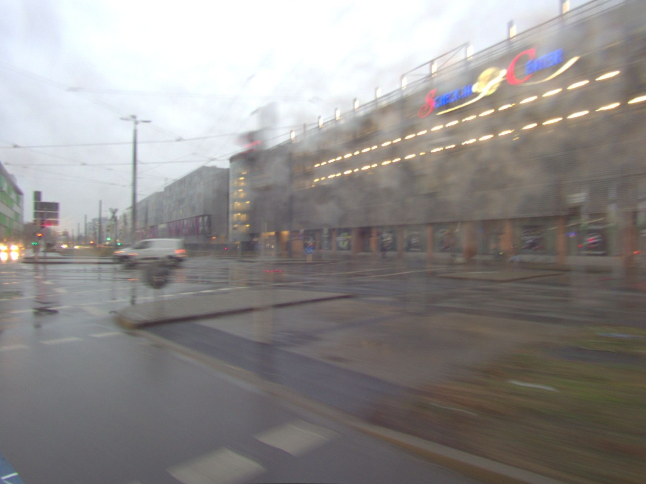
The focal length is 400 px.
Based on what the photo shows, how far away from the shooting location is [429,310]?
8692 mm

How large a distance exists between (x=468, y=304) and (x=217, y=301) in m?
6.14

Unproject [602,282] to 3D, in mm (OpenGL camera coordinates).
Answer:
(10123, -1452, -15393)

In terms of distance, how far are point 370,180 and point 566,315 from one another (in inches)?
2195

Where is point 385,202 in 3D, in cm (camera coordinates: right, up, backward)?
(923, 571, -6038)

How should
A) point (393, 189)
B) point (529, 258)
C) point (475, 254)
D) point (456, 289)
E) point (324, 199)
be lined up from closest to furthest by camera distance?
1. point (456, 289)
2. point (529, 258)
3. point (475, 254)
4. point (393, 189)
5. point (324, 199)

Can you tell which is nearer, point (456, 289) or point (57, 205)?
point (456, 289)

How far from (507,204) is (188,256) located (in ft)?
113

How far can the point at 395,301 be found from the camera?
10.6 m

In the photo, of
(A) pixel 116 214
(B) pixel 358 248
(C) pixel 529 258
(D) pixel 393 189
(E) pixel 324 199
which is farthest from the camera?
(E) pixel 324 199

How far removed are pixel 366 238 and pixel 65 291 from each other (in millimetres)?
57534

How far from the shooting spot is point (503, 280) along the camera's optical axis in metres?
16.9

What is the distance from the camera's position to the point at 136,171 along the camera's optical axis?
35.4m

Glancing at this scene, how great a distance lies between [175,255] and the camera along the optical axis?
26.0 m

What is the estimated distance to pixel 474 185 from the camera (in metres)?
48.1

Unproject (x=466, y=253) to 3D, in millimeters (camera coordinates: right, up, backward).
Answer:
(16891, -1381, -49026)

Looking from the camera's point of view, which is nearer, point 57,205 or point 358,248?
point 57,205

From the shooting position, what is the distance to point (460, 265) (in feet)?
125

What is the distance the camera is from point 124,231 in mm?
44919

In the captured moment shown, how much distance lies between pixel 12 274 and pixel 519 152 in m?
44.9

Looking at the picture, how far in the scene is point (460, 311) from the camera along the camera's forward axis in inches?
337

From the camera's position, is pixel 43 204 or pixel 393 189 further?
pixel 393 189

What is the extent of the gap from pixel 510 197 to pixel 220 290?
130ft
